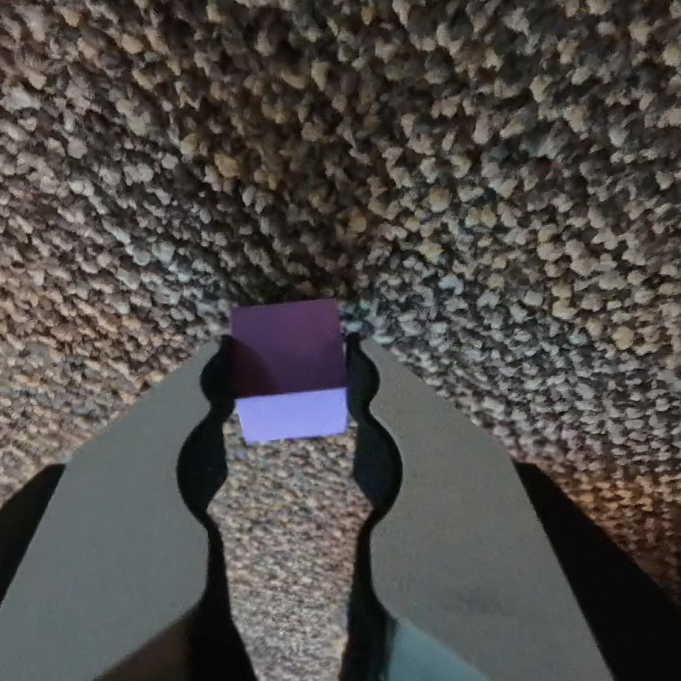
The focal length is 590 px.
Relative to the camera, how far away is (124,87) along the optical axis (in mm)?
119

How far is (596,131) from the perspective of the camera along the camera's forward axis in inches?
5.22

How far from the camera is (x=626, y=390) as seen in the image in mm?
180

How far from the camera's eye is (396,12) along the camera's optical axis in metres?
0.116

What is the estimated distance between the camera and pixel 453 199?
0.140 metres

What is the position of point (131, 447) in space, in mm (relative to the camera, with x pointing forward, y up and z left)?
(93, -18, 35)

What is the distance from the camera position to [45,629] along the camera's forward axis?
0.062m

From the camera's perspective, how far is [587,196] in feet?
0.465

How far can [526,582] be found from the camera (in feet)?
0.240

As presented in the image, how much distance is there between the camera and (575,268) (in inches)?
6.00
